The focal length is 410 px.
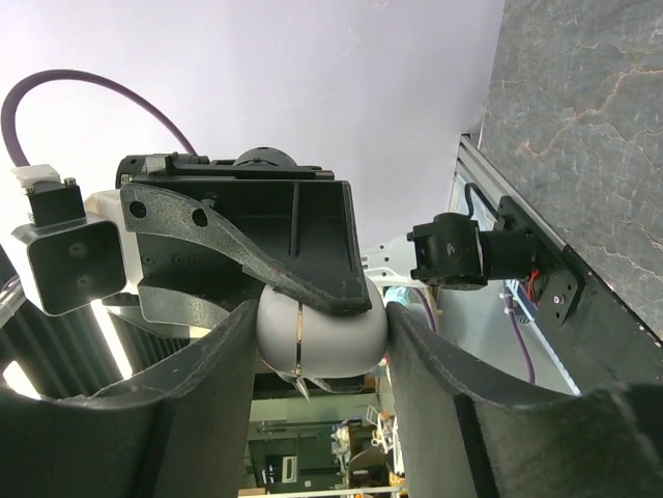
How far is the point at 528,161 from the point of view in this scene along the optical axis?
0.51 m

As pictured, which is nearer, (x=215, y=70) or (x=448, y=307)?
(x=215, y=70)

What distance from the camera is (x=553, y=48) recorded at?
0.45 metres

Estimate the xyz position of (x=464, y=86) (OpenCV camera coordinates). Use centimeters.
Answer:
(23.1, -27.9, 68.9)

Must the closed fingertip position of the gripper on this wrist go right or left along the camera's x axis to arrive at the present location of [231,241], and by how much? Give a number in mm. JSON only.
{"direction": "left", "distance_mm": 35}

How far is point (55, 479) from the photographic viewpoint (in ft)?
0.13

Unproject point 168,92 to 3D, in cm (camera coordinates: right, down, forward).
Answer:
(-27.0, -26.3, 67.5)

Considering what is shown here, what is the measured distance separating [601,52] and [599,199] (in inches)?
5.41

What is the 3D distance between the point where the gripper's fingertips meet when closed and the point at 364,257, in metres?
0.37

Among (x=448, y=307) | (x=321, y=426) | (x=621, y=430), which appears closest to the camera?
(x=621, y=430)

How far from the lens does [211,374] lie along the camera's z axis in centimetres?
8.2

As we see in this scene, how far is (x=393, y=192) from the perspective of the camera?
0.80 metres

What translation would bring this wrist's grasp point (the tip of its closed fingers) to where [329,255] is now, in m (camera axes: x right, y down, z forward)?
(0.002, -0.019, 0.002)

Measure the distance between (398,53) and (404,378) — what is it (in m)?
0.66

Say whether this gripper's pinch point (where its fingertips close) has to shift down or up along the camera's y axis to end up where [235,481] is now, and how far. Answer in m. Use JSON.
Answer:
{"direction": "down", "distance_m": 0.035}

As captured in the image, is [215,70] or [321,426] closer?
[215,70]

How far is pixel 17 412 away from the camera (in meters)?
0.03

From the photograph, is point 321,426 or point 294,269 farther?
point 321,426

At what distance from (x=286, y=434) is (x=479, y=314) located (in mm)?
5061

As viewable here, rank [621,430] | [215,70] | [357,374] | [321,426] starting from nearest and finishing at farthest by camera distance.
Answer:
[621,430]
[357,374]
[215,70]
[321,426]

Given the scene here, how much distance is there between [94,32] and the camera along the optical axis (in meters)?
0.62

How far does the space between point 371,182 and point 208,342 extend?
2.333 feet

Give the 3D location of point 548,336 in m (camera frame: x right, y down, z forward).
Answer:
(0.260, 0.103, 0.477)

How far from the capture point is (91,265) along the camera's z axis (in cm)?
20.4

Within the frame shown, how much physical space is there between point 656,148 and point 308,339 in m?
0.35

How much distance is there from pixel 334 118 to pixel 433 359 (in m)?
0.68

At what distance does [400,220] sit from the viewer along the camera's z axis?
32.95 inches
